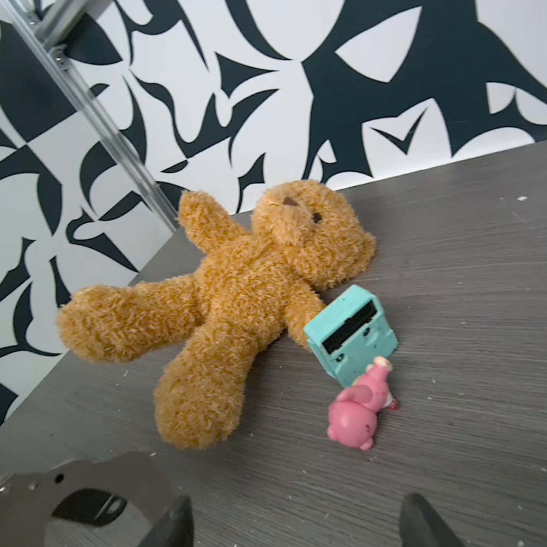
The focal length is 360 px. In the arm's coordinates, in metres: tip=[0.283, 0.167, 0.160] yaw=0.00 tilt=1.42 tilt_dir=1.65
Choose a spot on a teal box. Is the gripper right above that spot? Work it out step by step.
Teal box: pixel (348, 333)
Where the gripper would land: below the image
Offset right in the image ≈ -0.003 m
Offset up in the image ≈ 0.171 m
Image right, in the arm's axes = (cos(yaw), sin(yaw)) = (cos(0.00), sin(0.00)) = (1.000, 0.000)
Image up, in the arm's axes = (-sin(yaw), cos(yaw)) = (0.000, 1.000)
Move = offset right · image right + offset up · image up = -0.003 · (1.000, 0.000) + 0.171 · (0.000, 1.000) = (-0.003, 0.171) m
New position = tip + move = (0.283, 0.167) + (-0.003, 0.171) = (0.280, 0.338) m
Distance to move = √((-0.003)² + 0.171²) = 0.171 m
Lined up (within 0.02 m)? 0.171 ≥ 0.02, so no
